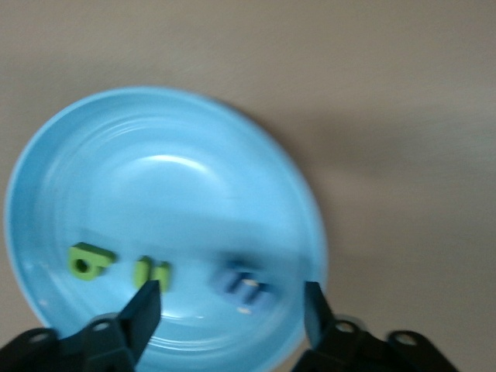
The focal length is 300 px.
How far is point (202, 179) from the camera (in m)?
0.191
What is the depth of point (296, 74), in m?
0.174
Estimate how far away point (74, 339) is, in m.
0.110
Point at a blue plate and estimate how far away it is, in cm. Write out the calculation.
Pixel: (159, 173)
Opposite edges: (5, 229), (322, 229)
Size in the image = 322 - 5 = 317 px
Actual size ≈ 20.8 cm
Depth = focal length × actual size / size in the image = 300 × 20.8 / 317 = 19.7 cm
